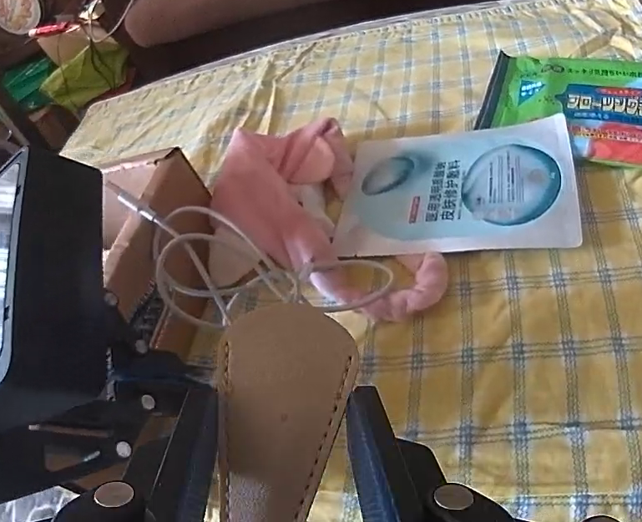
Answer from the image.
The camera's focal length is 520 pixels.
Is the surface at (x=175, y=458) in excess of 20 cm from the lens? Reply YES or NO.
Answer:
NO.
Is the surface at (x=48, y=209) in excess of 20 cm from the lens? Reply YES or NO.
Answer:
NO.
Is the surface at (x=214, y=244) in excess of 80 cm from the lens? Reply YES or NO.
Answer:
NO.
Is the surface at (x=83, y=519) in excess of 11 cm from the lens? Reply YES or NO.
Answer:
NO.
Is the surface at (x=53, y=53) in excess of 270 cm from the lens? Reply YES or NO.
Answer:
NO.
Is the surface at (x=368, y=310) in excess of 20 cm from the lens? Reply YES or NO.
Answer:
YES.
